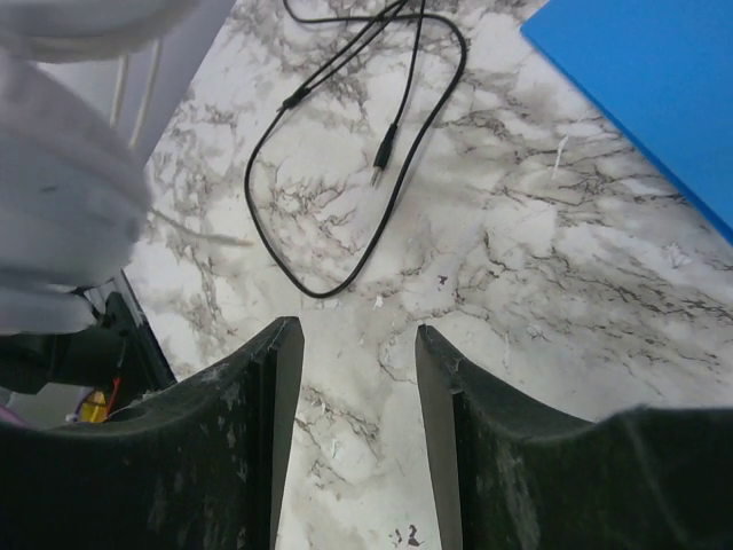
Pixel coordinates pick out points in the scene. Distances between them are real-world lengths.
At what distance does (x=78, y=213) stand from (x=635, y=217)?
0.719 ft

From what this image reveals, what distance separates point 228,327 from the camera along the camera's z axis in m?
0.382

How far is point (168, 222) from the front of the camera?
0.514 metres

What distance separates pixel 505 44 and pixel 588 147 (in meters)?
0.102

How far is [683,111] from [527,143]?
0.076 meters

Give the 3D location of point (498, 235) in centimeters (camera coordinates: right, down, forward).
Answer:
(7.1, -2.4, 24.9)

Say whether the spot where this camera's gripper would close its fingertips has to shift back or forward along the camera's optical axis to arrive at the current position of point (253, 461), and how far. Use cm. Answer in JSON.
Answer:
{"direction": "back", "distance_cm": 4.9}

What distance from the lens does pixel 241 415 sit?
3.60 inches

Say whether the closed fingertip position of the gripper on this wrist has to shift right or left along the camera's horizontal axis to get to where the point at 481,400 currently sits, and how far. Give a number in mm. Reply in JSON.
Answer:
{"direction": "right", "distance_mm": 26}

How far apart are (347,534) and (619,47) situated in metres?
0.301

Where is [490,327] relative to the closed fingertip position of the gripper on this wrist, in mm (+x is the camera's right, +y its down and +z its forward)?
(69, 6, 87)

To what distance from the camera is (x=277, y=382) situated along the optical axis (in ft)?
0.405

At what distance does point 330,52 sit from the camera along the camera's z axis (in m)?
0.410

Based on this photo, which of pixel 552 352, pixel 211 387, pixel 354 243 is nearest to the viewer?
pixel 211 387

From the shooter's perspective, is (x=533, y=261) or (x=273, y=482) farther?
(x=533, y=261)

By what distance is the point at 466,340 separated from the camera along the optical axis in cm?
24.2

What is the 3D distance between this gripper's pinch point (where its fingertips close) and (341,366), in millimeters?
148

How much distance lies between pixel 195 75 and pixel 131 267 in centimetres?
27.2

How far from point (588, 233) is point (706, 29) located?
105 millimetres

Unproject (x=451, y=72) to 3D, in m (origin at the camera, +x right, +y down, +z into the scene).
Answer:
(0.056, -0.142, 0.308)

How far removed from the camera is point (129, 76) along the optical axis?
60.0cm

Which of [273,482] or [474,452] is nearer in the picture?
[474,452]

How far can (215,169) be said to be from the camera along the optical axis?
18.96 inches

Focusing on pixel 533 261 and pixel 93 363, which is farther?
pixel 93 363

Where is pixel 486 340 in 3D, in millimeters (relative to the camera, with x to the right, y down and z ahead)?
(61, 33, 236)

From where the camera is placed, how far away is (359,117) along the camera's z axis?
35.6 cm

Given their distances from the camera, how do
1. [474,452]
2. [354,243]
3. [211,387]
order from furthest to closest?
[354,243] > [211,387] > [474,452]
